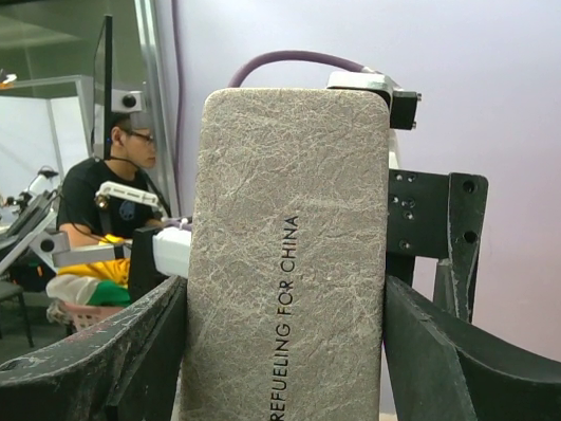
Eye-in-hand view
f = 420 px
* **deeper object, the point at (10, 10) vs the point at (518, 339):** The point at (10, 10)
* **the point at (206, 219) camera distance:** 135 millimeters
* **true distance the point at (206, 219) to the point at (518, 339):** 729 millimeters
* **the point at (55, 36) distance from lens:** 2994 millimeters
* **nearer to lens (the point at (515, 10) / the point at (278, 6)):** The point at (515, 10)
